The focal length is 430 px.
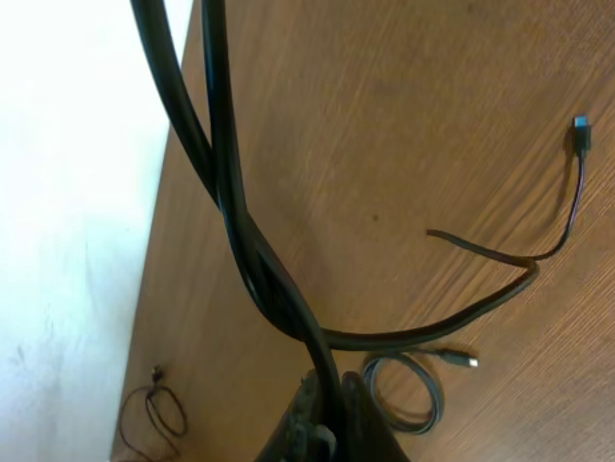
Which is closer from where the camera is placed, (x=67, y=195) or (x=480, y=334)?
(x=480, y=334)

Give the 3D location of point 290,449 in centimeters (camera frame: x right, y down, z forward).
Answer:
(-0.2, 3.1, 6.0)

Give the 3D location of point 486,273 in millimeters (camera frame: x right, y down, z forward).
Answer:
(148, 35, 348)

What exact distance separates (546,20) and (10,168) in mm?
515

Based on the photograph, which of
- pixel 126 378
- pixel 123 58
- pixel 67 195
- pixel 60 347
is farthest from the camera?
pixel 126 378

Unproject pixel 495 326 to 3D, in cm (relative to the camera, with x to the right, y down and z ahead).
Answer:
(15.9, 8.0, 35.3)

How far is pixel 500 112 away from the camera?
0.312m

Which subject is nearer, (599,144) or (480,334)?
(599,144)

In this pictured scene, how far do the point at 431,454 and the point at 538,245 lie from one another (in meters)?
0.248

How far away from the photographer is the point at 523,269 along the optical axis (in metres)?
0.328

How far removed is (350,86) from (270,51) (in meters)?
0.103

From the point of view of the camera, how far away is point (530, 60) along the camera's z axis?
292 millimetres

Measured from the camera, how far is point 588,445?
12.85 inches

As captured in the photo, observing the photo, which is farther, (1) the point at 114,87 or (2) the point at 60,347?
(2) the point at 60,347

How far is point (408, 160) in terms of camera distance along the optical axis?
369mm

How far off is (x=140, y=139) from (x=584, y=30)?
490 millimetres

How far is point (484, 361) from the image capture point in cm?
36.6

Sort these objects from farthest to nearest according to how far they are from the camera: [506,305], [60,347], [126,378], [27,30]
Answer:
[126,378], [60,347], [27,30], [506,305]

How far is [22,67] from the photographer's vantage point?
42.4cm

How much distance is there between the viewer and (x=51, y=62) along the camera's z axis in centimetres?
43.8

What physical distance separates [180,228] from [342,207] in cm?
28.0

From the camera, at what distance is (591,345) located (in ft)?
1.011

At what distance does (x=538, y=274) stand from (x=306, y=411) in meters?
0.308
